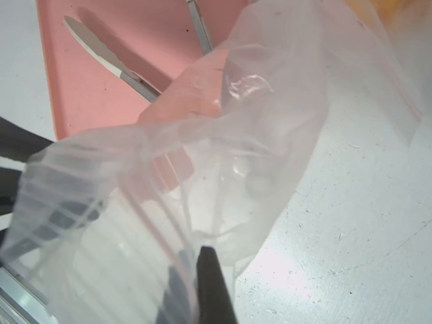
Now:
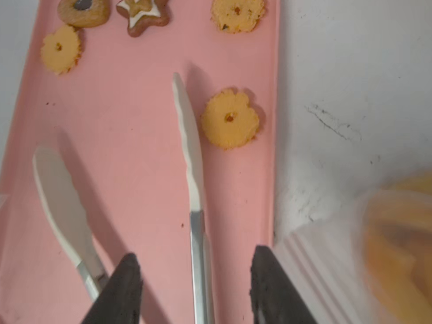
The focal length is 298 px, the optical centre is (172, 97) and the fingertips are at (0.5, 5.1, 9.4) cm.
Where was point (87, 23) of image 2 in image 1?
out of view
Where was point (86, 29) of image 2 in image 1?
out of view
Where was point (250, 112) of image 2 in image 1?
out of view
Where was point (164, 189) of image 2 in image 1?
[165, 13]
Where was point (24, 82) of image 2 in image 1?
out of view
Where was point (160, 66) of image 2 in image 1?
out of view
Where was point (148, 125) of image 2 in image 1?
out of view
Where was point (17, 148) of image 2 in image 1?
[49, 32]
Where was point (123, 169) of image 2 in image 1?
[132, 12]
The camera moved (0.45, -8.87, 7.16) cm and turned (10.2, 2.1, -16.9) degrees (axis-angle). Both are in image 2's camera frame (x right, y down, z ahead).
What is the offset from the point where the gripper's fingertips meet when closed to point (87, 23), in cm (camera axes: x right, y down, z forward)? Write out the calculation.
In image 1: out of view, so can't triangulate
Depth by eye ≈ 27.1 cm
Right of the camera ≈ -7.8 cm
Down from the camera ≈ -6.3 cm
From the fingertips = (right, down, depth) - fingertips = (-7.8, -6.3, 27.1) - (0.5, 5.1, 9.4) = (-8.3, -11.4, 17.7) cm
Between the fingers? no
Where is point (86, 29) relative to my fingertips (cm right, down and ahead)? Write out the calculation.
In image 1: out of view, so can't triangulate
Depth by eye ≈ 27.7 cm
Right of the camera ≈ -8.1 cm
Down from the camera ≈ -5.9 cm
From the fingertips = (right, down, depth) - fingertips = (-8.1, -5.9, 27.7) - (0.5, 5.1, 9.4) = (-8.6, -11.0, 18.3) cm
Between the fingers? no
